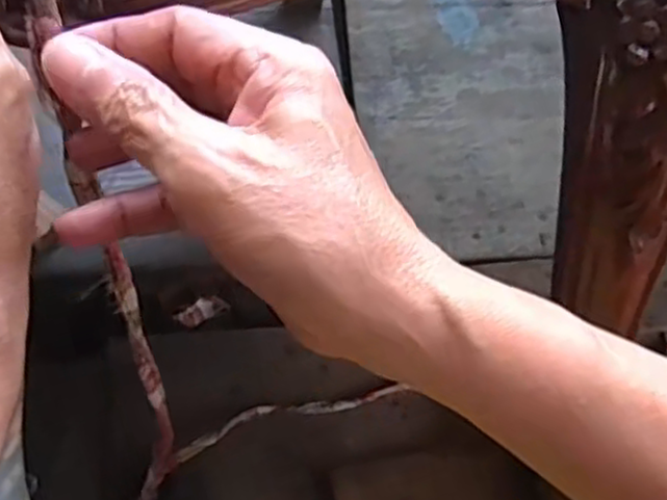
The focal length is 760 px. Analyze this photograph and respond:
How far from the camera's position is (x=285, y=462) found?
30.20 inches

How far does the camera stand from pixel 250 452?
30.07 inches

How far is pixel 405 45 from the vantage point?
3.317 feet

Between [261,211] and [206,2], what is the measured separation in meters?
0.11

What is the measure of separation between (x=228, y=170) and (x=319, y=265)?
1.43 inches

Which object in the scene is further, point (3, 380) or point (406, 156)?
point (406, 156)

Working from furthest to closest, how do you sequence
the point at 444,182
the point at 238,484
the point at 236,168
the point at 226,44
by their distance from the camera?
the point at 444,182 → the point at 238,484 → the point at 226,44 → the point at 236,168

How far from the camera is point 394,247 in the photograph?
21.9 cm

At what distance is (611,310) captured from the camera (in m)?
0.38

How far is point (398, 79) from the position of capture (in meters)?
0.98

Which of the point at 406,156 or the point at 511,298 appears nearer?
the point at 511,298

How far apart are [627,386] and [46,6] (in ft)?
0.73

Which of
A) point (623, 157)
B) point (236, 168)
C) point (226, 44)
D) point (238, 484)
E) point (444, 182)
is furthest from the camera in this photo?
point (444, 182)

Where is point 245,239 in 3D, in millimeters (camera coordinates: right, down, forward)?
(-25, -3, 212)

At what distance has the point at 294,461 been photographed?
2.522 feet

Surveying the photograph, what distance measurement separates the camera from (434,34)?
1.03 m

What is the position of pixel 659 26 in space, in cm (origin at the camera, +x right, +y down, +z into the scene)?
(12.8, -8.7, 29.8)

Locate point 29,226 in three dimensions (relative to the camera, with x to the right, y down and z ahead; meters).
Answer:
(-0.100, -0.008, 0.250)

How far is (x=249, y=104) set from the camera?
0.23 m

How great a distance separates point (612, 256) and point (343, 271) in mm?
195

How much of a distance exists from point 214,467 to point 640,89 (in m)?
0.58

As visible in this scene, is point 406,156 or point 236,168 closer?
point 236,168

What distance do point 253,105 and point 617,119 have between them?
0.17m
